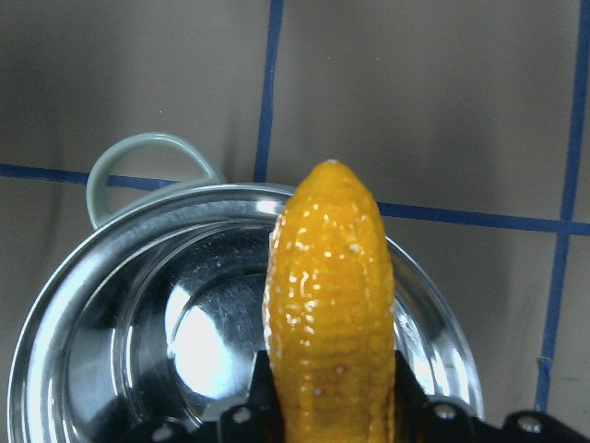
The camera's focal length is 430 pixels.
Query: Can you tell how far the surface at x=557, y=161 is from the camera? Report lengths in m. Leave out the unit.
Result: 0.332
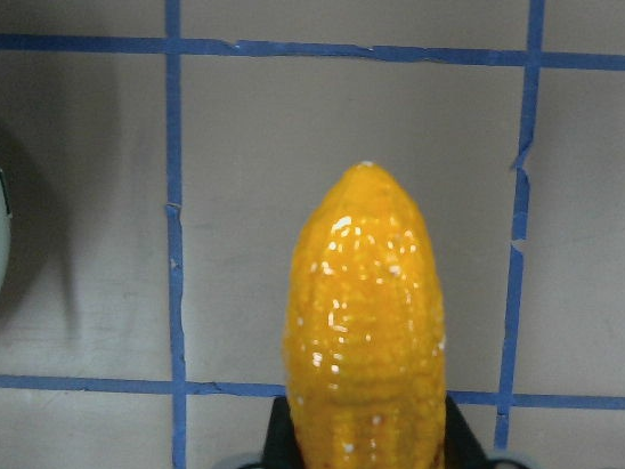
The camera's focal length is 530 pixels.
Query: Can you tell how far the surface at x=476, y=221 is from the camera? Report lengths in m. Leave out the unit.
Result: 0.358
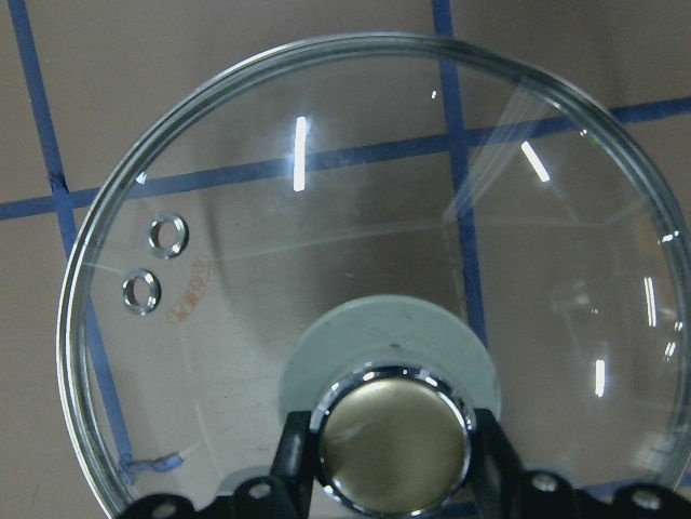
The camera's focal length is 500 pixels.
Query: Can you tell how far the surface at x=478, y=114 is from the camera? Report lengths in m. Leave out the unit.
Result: 0.275
